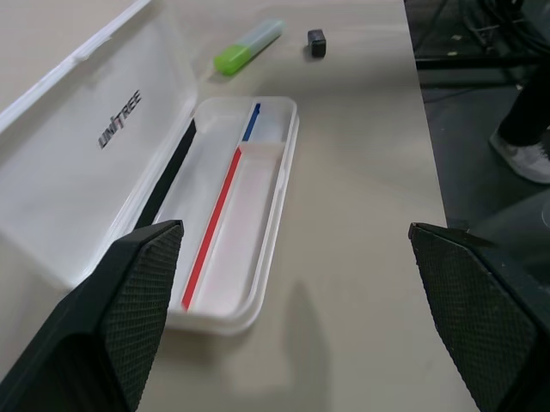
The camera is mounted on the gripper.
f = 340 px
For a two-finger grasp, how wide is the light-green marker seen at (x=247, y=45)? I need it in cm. My estimate is 2.5 cm.
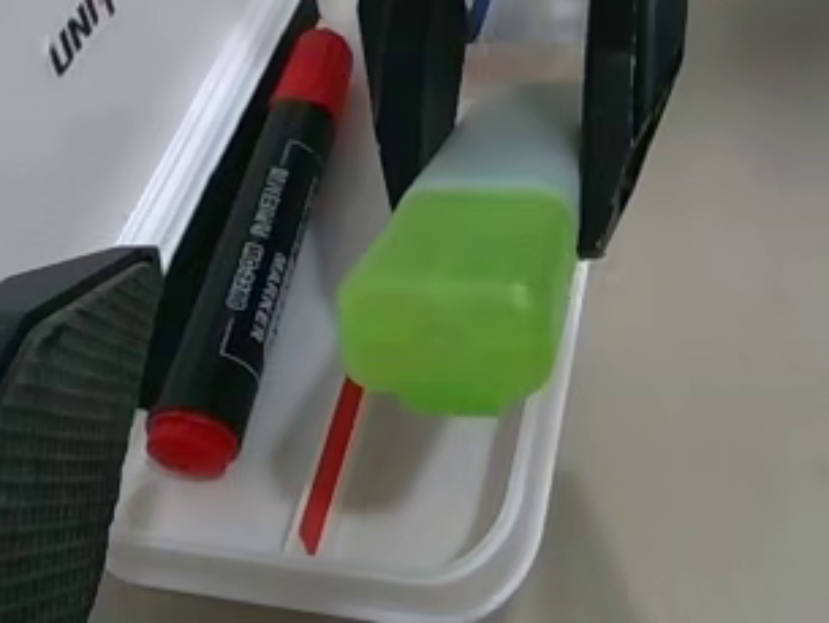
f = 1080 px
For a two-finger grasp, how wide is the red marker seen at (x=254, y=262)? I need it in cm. My estimate is 1.6 cm.
